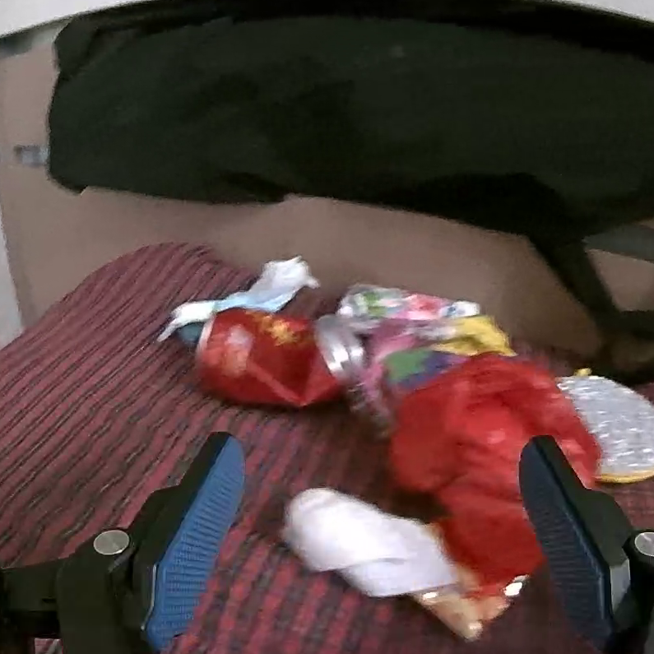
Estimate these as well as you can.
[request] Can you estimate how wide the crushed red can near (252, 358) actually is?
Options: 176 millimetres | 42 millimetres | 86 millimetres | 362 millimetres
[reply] 86 millimetres
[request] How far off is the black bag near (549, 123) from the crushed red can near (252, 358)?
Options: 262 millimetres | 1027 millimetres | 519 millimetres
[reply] 262 millimetres
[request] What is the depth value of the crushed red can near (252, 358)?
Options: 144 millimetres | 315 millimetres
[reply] 315 millimetres
